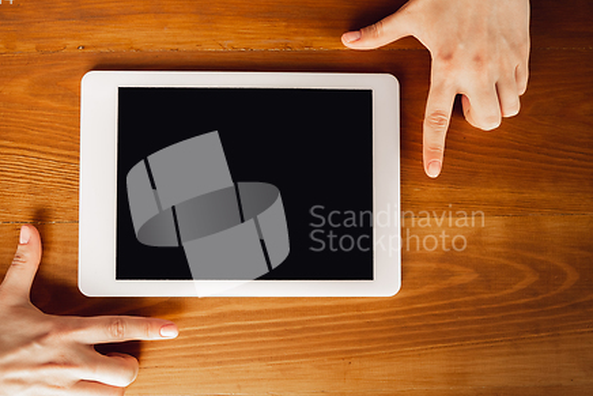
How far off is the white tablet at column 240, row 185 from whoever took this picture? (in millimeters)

426

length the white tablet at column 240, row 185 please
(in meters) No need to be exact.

0.24

